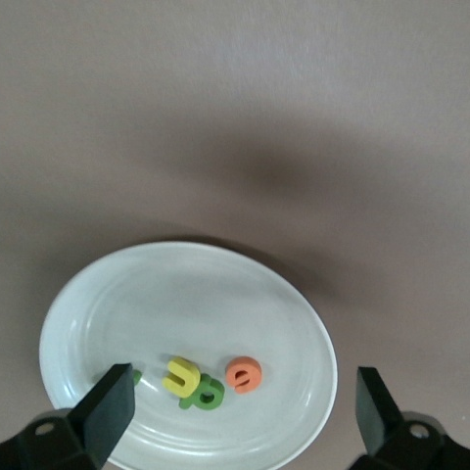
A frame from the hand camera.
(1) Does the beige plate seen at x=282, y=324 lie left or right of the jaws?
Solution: right
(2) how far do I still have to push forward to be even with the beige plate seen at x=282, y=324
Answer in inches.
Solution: 3.8 inches
